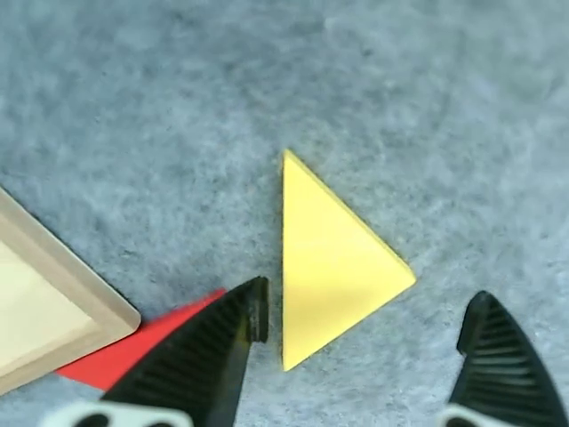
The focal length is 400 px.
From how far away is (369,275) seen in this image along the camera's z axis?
146 millimetres

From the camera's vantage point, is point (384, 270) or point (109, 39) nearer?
point (109, 39)

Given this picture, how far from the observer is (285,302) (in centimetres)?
15.5

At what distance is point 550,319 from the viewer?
0.538 feet

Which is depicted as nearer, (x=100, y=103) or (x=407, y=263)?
(x=100, y=103)

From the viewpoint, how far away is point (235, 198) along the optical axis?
5.59 inches

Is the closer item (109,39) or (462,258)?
(109,39)

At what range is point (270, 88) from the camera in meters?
0.121

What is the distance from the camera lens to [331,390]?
19.6cm

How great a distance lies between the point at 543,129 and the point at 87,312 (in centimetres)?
17.6

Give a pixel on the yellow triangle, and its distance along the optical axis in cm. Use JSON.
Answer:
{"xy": [325, 266], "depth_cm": 14.5}

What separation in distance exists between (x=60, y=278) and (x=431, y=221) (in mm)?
141

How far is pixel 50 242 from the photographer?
0.148 meters

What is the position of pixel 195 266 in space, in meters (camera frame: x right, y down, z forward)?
(-0.040, 0.021, 0.159)

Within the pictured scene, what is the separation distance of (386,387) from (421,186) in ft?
0.354

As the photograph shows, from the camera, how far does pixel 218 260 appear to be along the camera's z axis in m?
0.157

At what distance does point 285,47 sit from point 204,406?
9.4 cm

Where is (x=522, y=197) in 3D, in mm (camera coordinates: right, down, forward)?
(76, -5, 136)
